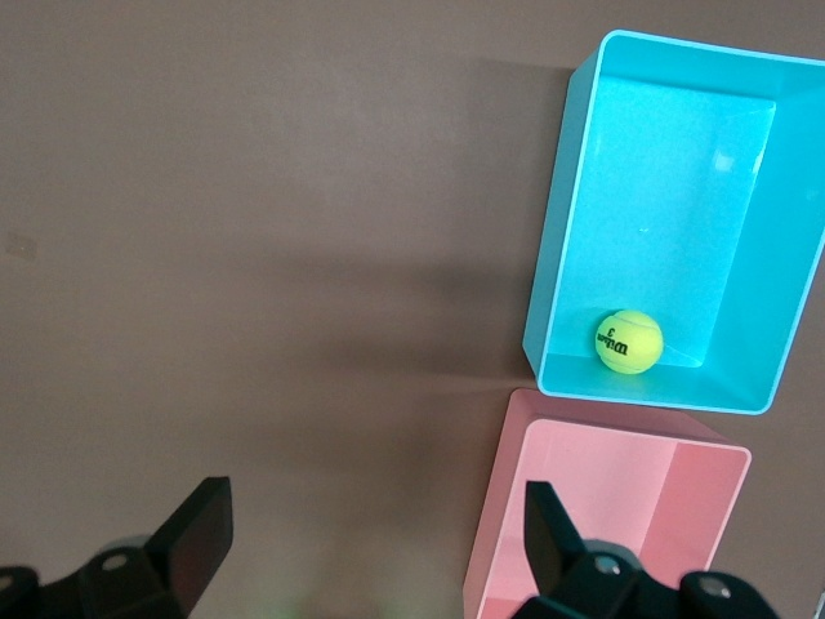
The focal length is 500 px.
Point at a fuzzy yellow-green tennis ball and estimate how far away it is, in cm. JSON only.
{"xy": [628, 335], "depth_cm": 51.0}
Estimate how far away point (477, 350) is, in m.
0.565
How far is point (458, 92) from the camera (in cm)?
49.5
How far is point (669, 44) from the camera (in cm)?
40.6
